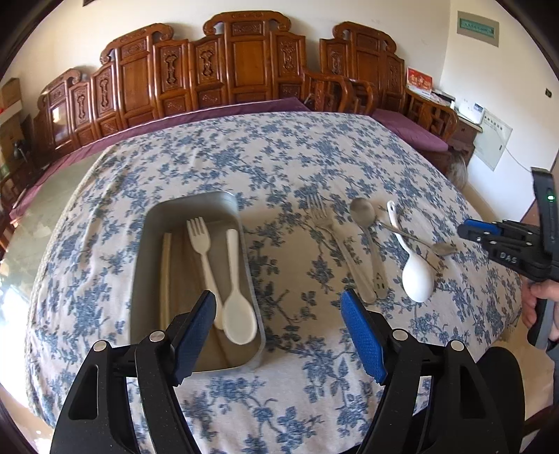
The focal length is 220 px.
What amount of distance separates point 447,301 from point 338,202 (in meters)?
0.233

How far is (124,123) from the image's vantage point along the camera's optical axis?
951mm

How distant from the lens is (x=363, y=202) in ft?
1.040

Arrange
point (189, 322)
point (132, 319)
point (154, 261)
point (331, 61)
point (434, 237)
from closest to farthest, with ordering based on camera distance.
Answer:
point (189, 322), point (132, 319), point (154, 261), point (434, 237), point (331, 61)

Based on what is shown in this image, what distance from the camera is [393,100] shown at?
1.194 meters

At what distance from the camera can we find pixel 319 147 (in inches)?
18.44

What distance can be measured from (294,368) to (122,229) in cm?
32.8

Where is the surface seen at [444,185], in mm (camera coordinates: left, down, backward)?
(-416, -130, -413)

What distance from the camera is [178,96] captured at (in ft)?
3.176

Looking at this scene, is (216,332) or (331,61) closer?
(216,332)

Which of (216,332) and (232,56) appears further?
(232,56)

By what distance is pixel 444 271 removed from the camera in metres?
0.255

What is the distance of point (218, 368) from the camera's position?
178 mm

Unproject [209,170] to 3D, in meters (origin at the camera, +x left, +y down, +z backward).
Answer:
(0.134, -0.129, -0.386)

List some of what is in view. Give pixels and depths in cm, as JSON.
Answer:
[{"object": "cream spoon", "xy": [237, 307], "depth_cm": 21.1}, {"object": "slim metal spoon", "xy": [412, 238], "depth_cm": 29.1}, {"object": "grey tray", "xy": [153, 223], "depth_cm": 24.7}, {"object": "metal fork", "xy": [348, 260], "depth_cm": 26.6}, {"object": "cream fork", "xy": [204, 251], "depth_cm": 26.3}, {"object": "white ceramic spoon", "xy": [415, 275], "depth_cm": 22.9}]

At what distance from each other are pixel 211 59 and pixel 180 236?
4.024 ft

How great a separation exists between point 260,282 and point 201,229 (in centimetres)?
10.7

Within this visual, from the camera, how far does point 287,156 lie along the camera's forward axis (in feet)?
1.418
